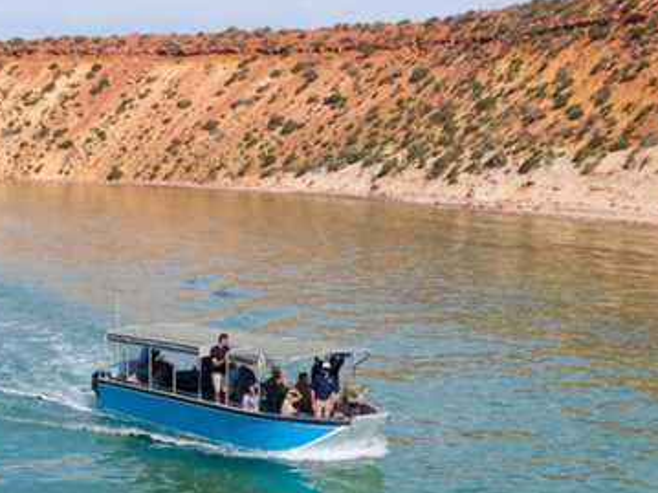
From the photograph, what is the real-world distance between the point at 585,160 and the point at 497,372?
4965 centimetres

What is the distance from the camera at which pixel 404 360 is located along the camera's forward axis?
104 feet

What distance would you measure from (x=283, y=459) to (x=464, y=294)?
21.0 meters

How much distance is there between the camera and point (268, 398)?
2301 centimetres

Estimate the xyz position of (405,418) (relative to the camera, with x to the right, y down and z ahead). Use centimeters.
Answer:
(160, 361, 2553)

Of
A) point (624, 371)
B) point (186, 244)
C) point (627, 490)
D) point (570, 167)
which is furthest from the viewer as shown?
point (570, 167)

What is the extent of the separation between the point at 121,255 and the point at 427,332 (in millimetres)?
21844

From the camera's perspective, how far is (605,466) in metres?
22.0

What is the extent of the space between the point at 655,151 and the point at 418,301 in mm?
38032

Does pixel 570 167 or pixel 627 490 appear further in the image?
pixel 570 167

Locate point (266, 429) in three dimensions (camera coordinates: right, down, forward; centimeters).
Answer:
(-114, 337, 2230)

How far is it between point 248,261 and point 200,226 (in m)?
17.2

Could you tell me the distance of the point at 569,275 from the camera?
4685 cm

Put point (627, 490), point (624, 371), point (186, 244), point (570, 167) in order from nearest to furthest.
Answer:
point (627, 490) < point (624, 371) < point (186, 244) < point (570, 167)

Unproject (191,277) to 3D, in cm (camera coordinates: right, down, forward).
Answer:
(-525, 120, 4650)

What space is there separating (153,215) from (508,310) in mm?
41034

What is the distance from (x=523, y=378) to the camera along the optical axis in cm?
2953

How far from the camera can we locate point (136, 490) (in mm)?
20475

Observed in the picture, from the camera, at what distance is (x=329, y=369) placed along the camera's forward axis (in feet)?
75.0

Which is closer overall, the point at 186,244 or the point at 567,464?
the point at 567,464

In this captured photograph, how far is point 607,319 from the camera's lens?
1472 inches

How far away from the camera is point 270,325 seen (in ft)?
119
